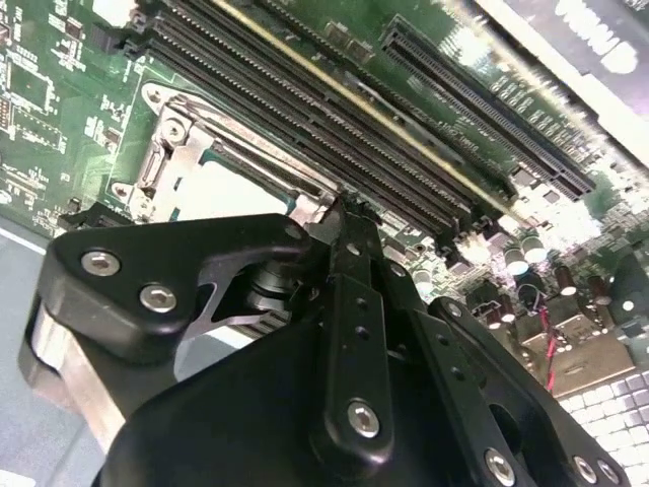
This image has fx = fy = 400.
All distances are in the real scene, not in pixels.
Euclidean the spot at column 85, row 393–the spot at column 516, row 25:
9 centimeters.
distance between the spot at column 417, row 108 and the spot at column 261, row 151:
6 centimeters.
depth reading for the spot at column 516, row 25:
6 centimeters.
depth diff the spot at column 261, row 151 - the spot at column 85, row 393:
9 centimeters.
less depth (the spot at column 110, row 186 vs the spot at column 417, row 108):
The spot at column 417, row 108.
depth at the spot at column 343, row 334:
8 centimeters.
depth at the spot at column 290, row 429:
6 centimeters.
